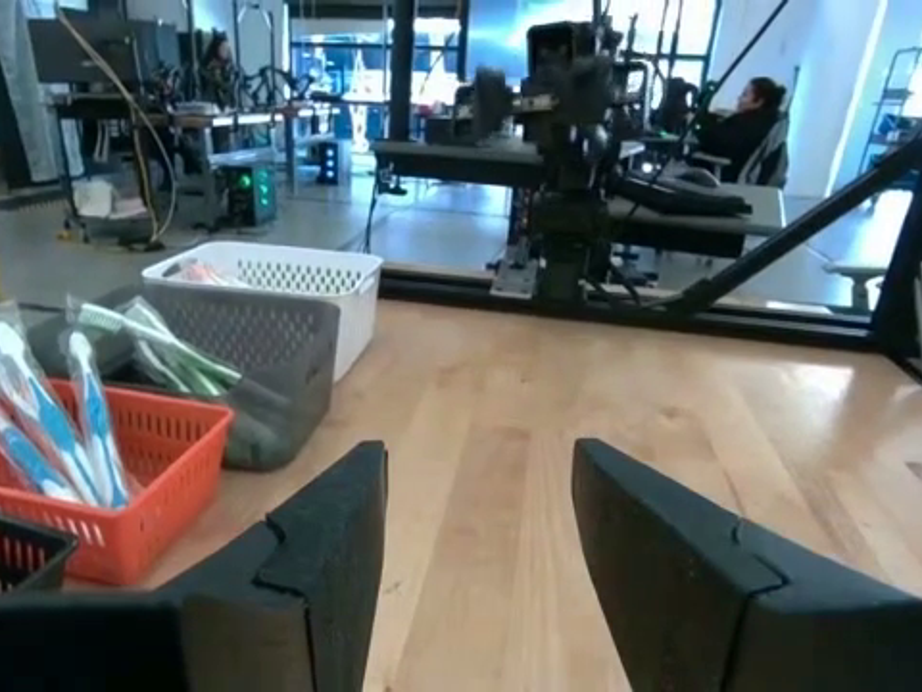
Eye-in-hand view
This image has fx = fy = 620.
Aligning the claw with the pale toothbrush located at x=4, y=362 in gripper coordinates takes 26 centimeters left and 8 centimeters down.
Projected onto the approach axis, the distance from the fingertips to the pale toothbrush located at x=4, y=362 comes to 26 centimeters.
